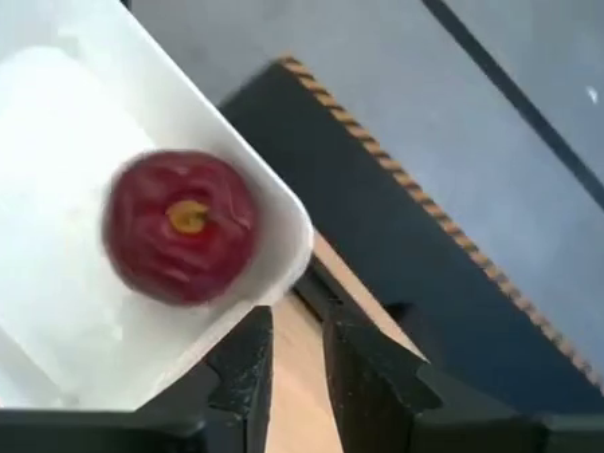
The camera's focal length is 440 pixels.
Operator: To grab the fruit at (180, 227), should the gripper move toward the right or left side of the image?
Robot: left
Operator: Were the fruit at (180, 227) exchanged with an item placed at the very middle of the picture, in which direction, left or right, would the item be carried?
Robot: left
